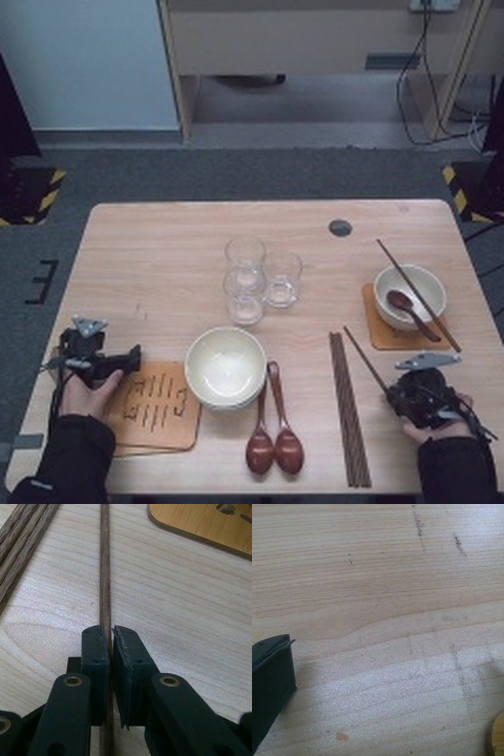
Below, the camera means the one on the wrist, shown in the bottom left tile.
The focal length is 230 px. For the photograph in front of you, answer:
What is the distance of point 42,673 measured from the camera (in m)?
0.106

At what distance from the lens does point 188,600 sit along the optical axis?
12.8 centimetres

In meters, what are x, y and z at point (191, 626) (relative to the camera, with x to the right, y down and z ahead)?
(0.033, -0.002, 0.124)

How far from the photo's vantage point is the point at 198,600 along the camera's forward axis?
12.9 centimetres

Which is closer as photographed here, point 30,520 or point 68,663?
point 68,663

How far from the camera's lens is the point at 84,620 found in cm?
11.7

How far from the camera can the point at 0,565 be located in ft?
0.383

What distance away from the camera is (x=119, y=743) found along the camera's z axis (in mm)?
87

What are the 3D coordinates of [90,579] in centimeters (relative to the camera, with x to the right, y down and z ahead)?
(-2.0, -2.8, 12.4)

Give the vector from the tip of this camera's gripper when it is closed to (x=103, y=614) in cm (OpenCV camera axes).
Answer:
(-0.2, -1.4, 0.6)

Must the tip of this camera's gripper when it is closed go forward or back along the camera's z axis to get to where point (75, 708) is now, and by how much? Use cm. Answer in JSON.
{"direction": "back", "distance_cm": 5.6}

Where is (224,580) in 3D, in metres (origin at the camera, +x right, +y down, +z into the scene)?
(0.052, -0.027, 0.134)

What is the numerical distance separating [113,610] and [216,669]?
5.8 cm

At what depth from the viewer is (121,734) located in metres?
0.087

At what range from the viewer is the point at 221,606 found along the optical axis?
0.425ft

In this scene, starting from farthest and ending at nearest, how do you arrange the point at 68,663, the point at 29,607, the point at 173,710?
the point at 29,607
the point at 68,663
the point at 173,710

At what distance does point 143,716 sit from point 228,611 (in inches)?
3.11

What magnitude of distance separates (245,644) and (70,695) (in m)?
0.098

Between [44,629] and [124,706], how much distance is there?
0.060 meters

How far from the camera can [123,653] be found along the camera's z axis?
8.2 cm

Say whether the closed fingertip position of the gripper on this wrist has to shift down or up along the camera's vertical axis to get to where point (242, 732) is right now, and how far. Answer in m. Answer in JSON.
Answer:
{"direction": "down", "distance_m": 0.019}

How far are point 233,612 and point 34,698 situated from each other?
110 mm

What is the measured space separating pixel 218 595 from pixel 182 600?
0.020m

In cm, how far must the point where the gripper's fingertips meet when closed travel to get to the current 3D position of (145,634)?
2.1

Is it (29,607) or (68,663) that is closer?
(68,663)

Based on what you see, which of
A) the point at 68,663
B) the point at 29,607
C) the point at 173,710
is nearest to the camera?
the point at 173,710

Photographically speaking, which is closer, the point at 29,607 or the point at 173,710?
the point at 173,710
